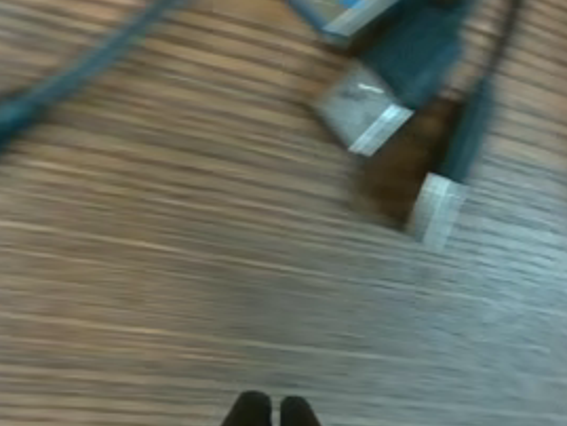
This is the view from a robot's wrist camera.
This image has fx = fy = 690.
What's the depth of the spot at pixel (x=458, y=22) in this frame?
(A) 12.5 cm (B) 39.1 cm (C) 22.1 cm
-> A
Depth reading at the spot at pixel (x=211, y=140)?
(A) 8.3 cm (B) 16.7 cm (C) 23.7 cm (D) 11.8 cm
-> D
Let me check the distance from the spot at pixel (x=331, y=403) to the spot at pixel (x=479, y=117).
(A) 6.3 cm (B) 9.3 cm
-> A
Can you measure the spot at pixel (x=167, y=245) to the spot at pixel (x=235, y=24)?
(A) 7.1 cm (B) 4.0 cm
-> B
